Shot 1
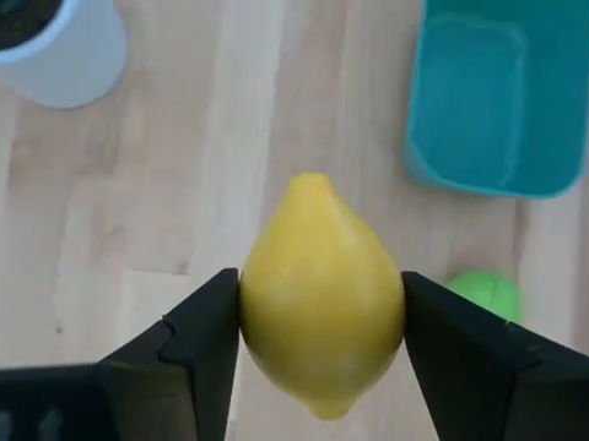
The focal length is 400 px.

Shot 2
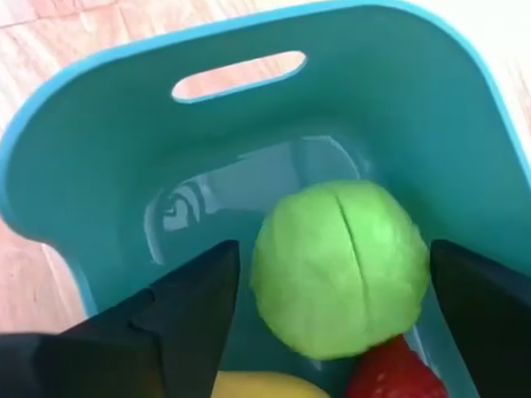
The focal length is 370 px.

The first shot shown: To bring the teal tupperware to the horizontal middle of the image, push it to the left.
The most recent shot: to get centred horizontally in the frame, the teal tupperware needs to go right.
